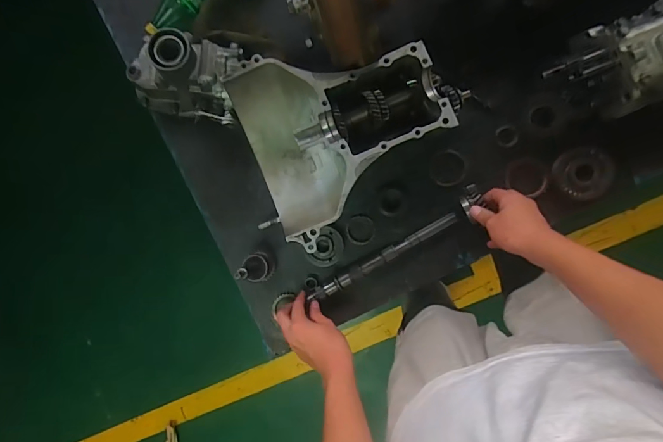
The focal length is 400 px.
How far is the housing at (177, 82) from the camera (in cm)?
67.5
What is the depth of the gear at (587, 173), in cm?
62.7
